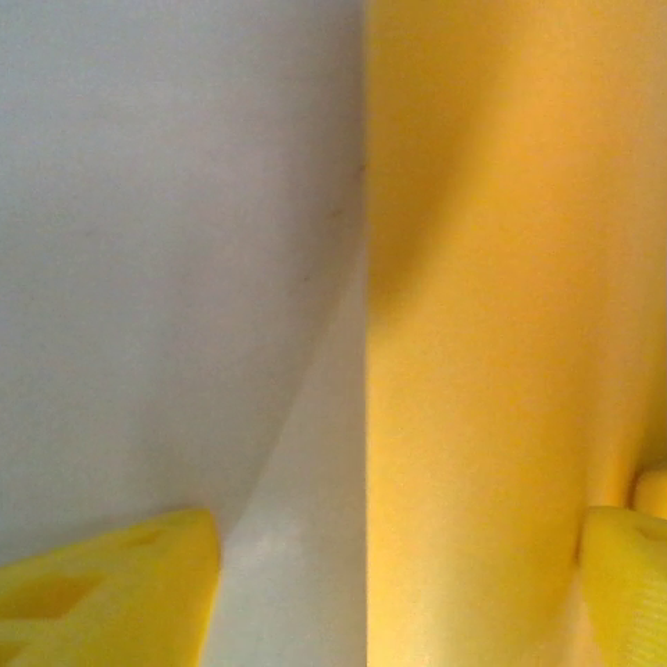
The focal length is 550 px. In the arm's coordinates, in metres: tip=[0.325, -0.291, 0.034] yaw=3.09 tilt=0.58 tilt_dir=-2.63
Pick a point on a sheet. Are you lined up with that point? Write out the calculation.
Sheet: at (520, 335)
Going straight down, the gripper lands at: (362, 504)
Offset right in the image ≈ 0.036 m
Offset up in the image ≈ 0.030 m
Image right, in the arm's axes = (cos(yaw), sin(yaw)) = (cos(3.09), sin(3.09)) = (-0.999, 0.052)
Image up, in the arm's axes = (-sin(yaw), cos(yaw)) = (-0.052, -0.999)
Move = offset right * image right + offset up * image up = 0.036 * (-0.999, 0.052) + 0.030 * (-0.052, -0.999) = (-0.038, -0.028) m
New position = tip + move = (0.325, -0.291) + (-0.038, -0.028) = (0.287, -0.319) m
Distance to move = sqrt((-0.038)^2 + (-0.028)^2) = 0.047 m
Lined up (within 0.02 m)? 0.047 >= 0.02, so no
